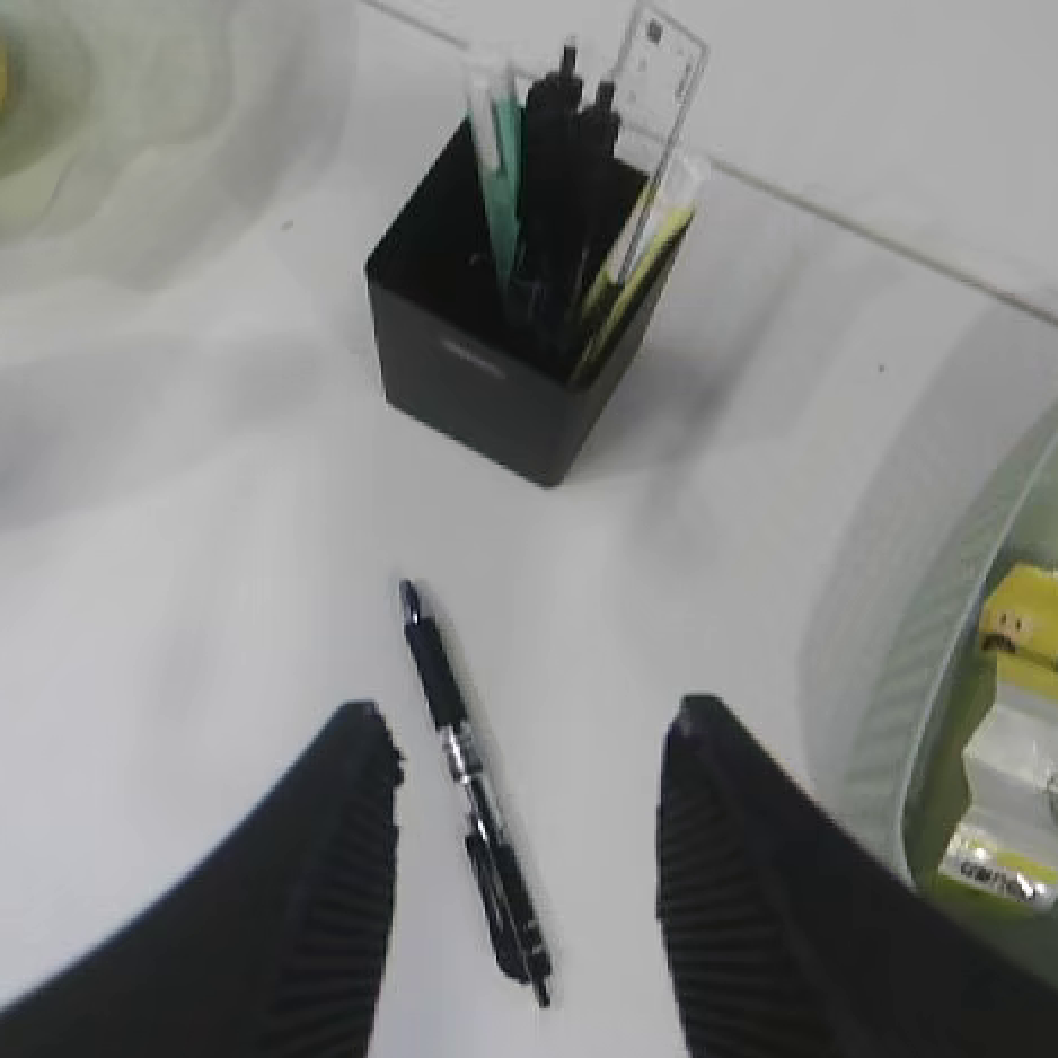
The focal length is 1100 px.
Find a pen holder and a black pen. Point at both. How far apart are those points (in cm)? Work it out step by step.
Pen holder: at (454, 362), depth ~ 33.4 cm
Black pen: at (519, 948), depth ~ 35.2 cm
Offset in the image plane ~ 18.5 cm
Depth offset = 35.2 - 33.4 = 1.8 cm
Total distance = sqrt(offset in the image plane**2 + depth offset**2) = sqrt(18.5**2 + 1.8**2) = 18.6 cm
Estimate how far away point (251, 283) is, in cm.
42.3
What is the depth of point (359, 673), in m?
0.382
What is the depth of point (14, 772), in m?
0.368
